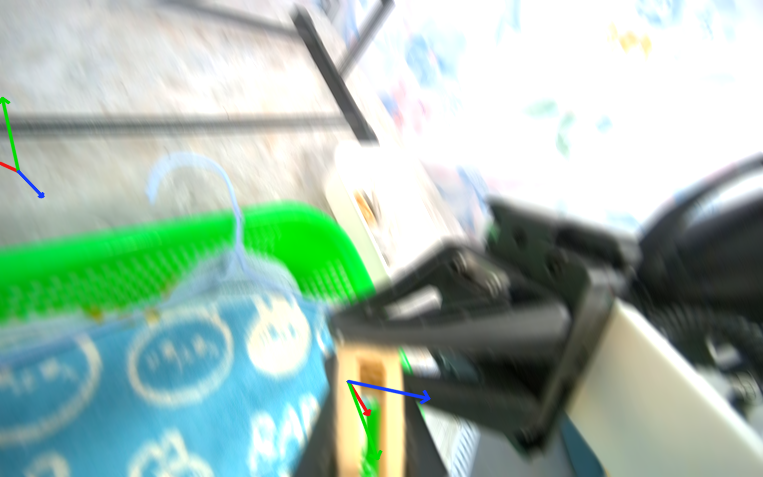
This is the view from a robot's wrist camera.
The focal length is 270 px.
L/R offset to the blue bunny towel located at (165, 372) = Left: 116 mm
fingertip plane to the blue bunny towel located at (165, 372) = 39 mm
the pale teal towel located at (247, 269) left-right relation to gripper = Left
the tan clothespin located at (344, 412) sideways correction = Left: 8 mm
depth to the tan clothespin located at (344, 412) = 69 mm
